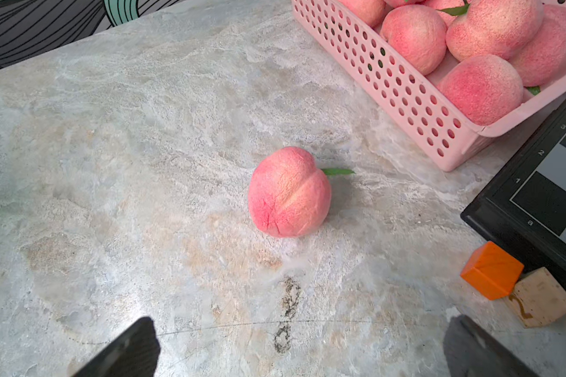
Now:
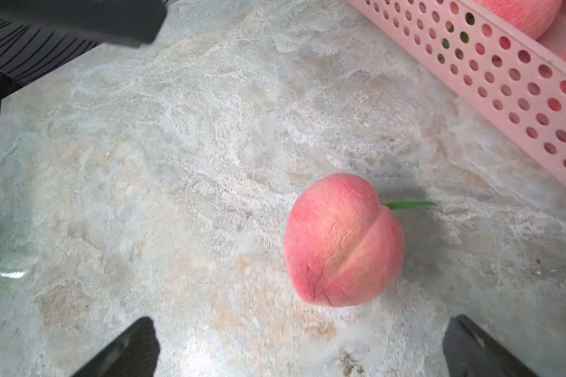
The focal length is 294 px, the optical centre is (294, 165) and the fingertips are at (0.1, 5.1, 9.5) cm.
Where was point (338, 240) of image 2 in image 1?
[286, 184]
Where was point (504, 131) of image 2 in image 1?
[405, 131]
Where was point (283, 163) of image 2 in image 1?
[248, 146]
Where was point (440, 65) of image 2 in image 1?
[367, 83]
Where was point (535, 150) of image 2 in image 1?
[422, 143]
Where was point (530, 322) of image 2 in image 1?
[410, 252]
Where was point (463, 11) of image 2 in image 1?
[378, 45]
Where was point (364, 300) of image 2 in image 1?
[301, 230]
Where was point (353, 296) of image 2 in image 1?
[294, 225]
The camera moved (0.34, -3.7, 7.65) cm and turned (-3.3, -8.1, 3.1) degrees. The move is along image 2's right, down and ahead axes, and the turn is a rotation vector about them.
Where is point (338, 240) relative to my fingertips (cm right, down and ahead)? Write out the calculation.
Same point in image 1: (286, 184)
Lens distortion: small
Corrected for the turn = (286, 184) rotated by (3.3, 8.1, -3.1) degrees = (328, 166)
Shift in y = 166 - 240 = -74 px
Pixels from centre = 166 - 165 = 1 px
Depth = (focal length × move down - pixels from centre × move ahead) / shift = (294 × (-3.7) - 1 × 7.65) / (-74) = (-1087.8 - 7.65) / (-74) = -1095.45 / (-74) = 14.8 cm
Right of the camera ≈ 2.2 cm
Down from the camera ≈ 3.6 cm
Offset = (right, down, depth) - fingertips = (2.2, 3.6, 14.8) - (0.1, 5.1, 9.5) = (2.1, -1.5, 5.3) cm
Between the fingers? no
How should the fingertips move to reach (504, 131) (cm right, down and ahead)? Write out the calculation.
Same point in image 1: (405, 131)
Lens distortion: small
Corrected for the turn = (405, 131) rotated by (3.3, 8.1, -3.1) degrees = (454, 103)
Shift in x = 454 - 504 = -50 px
Pixels from centre = 454 - 294 = 160 px
Depth = (focal length × move right - pixels from centre × move ahead) / shift = (294 × 0.34 - 160 × 7.65) / (-50) = (99.96 - 1224) / (-50) = -1124.04 / (-50) = 22.5 cm
Right of the camera ≈ 16.0 cm
Down from the camera ≈ -2.4 cm
Offset = (right, down, depth) - fingertips = (16.0, -2.4, 22.5) - (0.1, 5.1, 9.5) = (15.9, -7.5, 13.0) cm
Between the fingers? no
